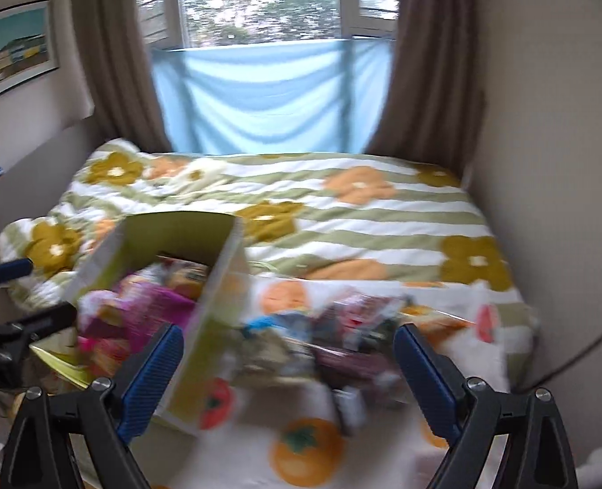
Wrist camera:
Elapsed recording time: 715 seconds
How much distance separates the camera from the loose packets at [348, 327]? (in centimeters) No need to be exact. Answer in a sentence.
The distance from the camera to the loose packets at [348, 327] comes out to 30 cm.
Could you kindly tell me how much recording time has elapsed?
The elapsed recording time is 715 seconds.
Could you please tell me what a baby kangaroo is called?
A joey
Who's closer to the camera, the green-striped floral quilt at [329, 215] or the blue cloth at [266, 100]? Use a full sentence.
In the comparison between the green-striped floral quilt at [329, 215] and the blue cloth at [266, 100], the closer to the camera is the green-striped floral quilt.
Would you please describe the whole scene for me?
A gripper with blue pads is held over a bed in a bedroom. An open container holding colourful packets sits on the left, with more packets lying loose beside it. Behind the bed is a window with dark curtains and a light blue covering.
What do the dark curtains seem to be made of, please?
Fabric
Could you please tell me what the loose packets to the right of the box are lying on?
A white cloth with a fruit print
